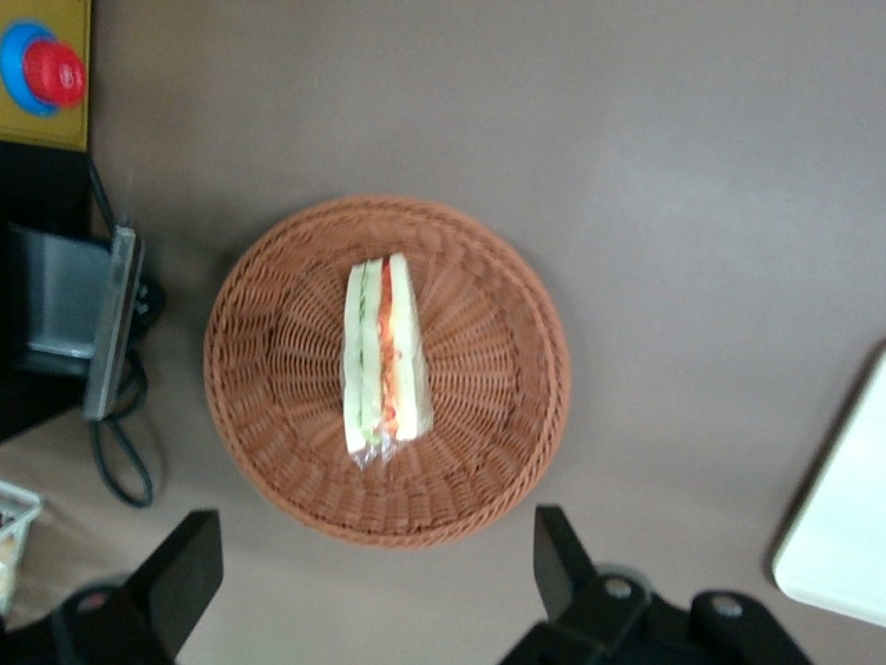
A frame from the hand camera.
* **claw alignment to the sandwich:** 3 centimetres left, 1 centimetre up.
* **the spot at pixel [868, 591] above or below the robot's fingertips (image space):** Below.
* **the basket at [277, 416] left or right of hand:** Left.
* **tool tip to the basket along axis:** 31 centimetres.
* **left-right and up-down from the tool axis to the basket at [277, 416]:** It's 14 centimetres left and 7 centimetres down in the gripper's frame.
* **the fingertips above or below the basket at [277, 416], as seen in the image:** Below.
